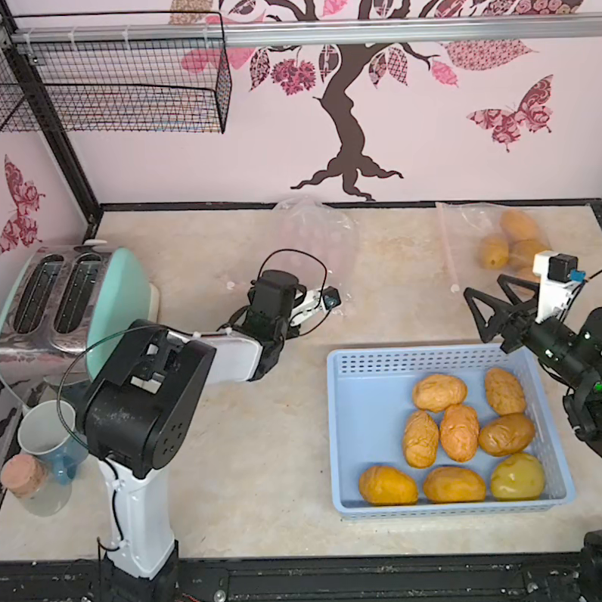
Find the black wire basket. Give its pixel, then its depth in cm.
(168, 85), 80.3 cm
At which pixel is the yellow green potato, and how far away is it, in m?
(519, 473), 0.822 m
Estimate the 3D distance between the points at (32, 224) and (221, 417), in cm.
51.9
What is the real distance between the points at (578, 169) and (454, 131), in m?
0.317
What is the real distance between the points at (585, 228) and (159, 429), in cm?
102.6
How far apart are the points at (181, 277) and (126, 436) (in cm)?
61.8
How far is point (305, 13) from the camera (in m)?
0.939
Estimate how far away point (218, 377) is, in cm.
64.9
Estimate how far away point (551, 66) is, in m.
1.042
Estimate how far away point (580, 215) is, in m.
1.230
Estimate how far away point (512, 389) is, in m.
0.897
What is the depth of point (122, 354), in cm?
55.0
